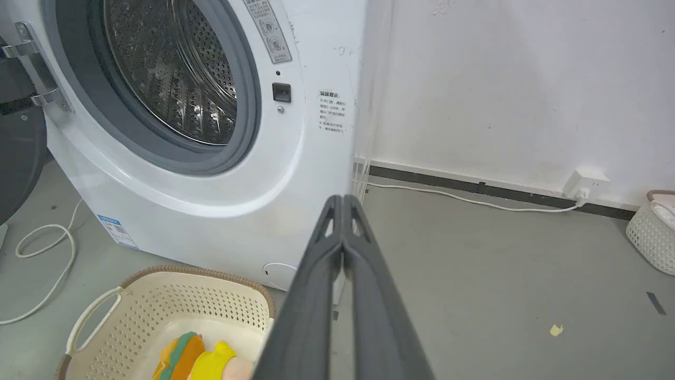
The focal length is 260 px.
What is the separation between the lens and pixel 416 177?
3.052 ft

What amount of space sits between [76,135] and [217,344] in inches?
18.35

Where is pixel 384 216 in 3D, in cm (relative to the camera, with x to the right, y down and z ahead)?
(15.8, 9.9, 82.0)

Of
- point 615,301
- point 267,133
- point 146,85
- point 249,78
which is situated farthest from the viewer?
point 615,301

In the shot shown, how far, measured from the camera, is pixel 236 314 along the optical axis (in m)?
0.53

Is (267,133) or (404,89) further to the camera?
(404,89)

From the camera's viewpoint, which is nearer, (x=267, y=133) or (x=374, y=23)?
(x=374, y=23)

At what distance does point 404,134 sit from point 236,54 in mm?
651

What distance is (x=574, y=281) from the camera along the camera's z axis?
2.165 feet

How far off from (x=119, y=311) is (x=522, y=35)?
3.509 ft

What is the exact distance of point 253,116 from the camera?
13.58 inches

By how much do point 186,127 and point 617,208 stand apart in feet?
4.36

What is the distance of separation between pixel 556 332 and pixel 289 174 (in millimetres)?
699

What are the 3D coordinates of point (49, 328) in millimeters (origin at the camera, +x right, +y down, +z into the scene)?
(-630, 317, 530)

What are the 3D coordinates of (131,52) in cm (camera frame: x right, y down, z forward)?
(-37.3, -24.4, 46.1)

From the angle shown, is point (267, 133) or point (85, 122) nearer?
point (267, 133)

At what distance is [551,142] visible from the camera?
0.76 m

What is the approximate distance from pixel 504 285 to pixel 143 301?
0.83 m

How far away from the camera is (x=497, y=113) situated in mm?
748

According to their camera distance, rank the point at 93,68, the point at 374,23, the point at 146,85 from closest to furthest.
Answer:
the point at 374,23
the point at 93,68
the point at 146,85

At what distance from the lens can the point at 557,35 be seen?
1.999 ft

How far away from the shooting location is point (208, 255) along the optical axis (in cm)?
57.4

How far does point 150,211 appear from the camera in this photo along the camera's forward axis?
0.53 metres
